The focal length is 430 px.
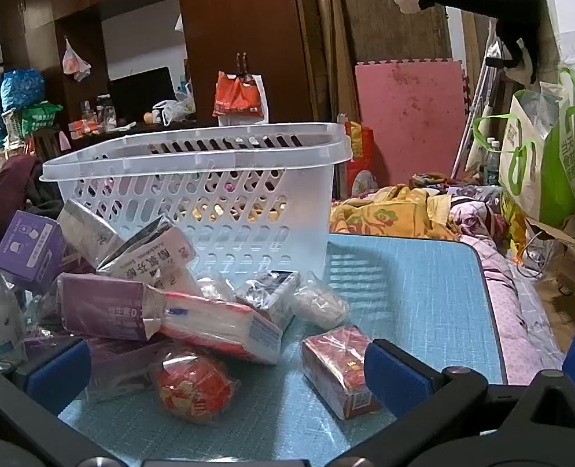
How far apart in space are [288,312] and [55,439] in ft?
0.882

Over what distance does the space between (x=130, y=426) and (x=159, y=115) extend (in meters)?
2.918

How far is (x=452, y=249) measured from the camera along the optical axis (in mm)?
450

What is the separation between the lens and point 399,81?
8.762ft

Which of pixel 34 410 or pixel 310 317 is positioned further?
pixel 310 317

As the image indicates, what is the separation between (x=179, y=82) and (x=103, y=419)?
325.7 cm

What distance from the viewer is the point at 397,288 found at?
0.375 meters

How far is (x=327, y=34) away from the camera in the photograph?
2.610m

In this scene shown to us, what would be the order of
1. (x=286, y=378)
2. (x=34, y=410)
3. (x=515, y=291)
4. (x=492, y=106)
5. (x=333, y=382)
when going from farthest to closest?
(x=492, y=106) → (x=515, y=291) → (x=286, y=378) → (x=333, y=382) → (x=34, y=410)

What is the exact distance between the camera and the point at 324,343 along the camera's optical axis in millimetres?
249

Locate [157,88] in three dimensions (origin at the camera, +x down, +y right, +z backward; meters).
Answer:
(-1.101, -0.956, -3.012)

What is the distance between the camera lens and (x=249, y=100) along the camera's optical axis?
2518 mm

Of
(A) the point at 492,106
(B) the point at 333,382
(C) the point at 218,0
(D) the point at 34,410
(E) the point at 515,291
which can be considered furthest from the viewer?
(C) the point at 218,0

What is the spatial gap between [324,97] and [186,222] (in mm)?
2465

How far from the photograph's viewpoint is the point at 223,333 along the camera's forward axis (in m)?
0.226

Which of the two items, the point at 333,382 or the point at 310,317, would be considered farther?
the point at 310,317

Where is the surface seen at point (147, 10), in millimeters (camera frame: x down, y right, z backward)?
(-1816, -1077, -3017)

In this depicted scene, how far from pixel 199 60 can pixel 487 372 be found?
2711mm

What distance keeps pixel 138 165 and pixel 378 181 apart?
8.685 ft

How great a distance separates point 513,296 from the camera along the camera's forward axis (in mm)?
830

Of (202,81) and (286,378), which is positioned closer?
(286,378)

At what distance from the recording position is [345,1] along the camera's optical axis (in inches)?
104.45

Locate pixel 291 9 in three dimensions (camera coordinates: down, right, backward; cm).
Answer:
(-131.9, 5.9, -231.3)
